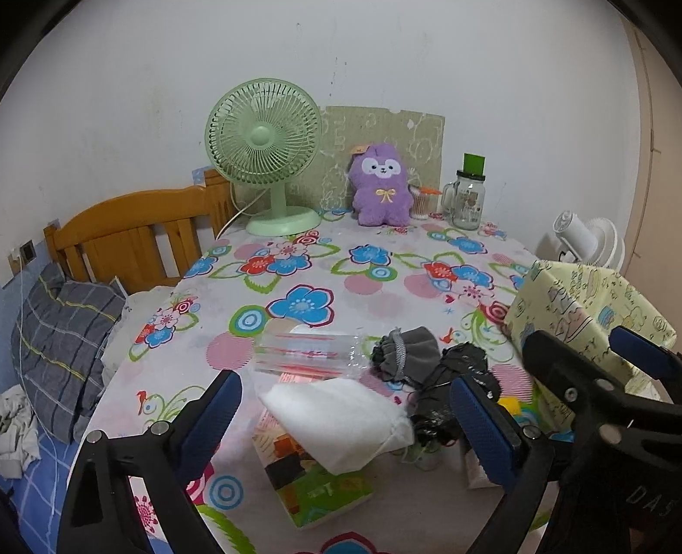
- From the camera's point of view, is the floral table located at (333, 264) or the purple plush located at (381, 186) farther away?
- The purple plush is the more distant one.
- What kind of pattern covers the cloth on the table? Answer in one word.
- Floral
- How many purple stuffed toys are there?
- Just one
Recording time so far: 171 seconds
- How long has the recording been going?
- The recording has been going for 171 seconds.
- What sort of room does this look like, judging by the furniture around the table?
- It looks like a bedroom, with a wooden headboard and bedding beside the table.
